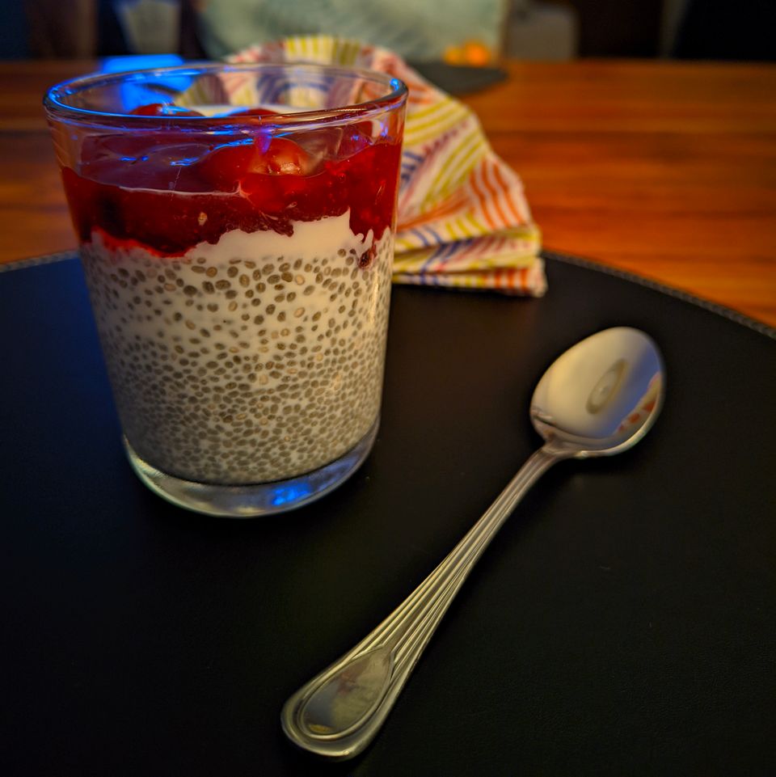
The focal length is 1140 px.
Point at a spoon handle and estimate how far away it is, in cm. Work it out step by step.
Pixel: (395, 641)
Edge pixels: (305, 748), (553, 449)
Apparent size = √((553 - 305)² + (748 - 449)²) = 388 px
Real size ≈ 7.8 cm
Distance = focal length · real size / apparent size = 1140 · 7.8 / 388 = 22.9 cm
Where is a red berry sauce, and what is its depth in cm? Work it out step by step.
Pixel: (227, 182)
Edge pixels: (65, 189), (397, 175)
Apparent size = √((397 - 65)² + (189 - 175)²) = 332 px
Real size ≈ 6.9 cm
Distance = focal length · real size / apparent size = 1140 · 6.9 / 332 = 23.7 cm
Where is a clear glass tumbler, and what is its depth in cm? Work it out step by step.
Pixel: (238, 268)
Edge pixels: (216, 67), (264, 513)
Apparent size = √((264 - 216)² + (513 - 67)²) = 449 px
Real size ≈ 9.9 cm
Distance = focal length · real size / apparent size = 1140 · 9.9 / 449 = 25.1 cm
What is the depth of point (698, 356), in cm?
35.6
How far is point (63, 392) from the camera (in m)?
0.33
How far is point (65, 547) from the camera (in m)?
0.26
